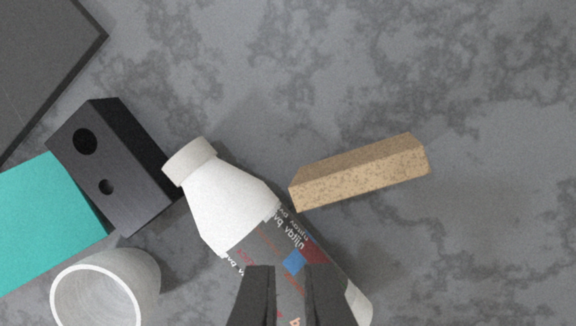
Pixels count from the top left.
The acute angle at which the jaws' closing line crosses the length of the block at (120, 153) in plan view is 53°.
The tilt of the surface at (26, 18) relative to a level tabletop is 0°.
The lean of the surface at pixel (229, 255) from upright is 68°.
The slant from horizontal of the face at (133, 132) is 90°.
